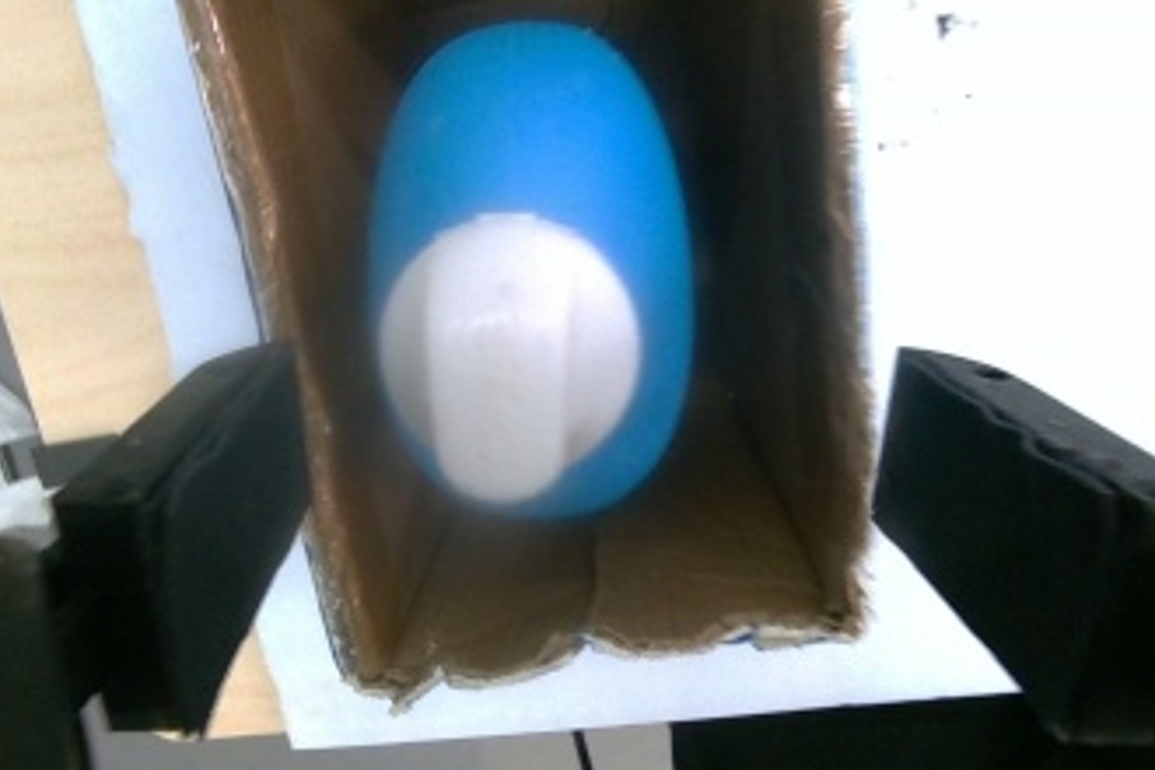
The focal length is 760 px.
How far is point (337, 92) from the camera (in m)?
0.17
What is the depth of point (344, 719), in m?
0.34
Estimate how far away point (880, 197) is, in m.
0.27
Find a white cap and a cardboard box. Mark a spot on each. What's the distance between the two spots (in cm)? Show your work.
White cap: at (509, 334), depth ≈ 8.8 cm
Cardboard box: at (470, 596), depth ≈ 16.6 cm
Gap in the image plane ≈ 5.5 cm
Depth gap = 16.6 - 8.8 = 7.8 cm
Total distance = √(gap in the image plane² + depth gap²) = √(5.5² + 7.8²) = 9.5 cm
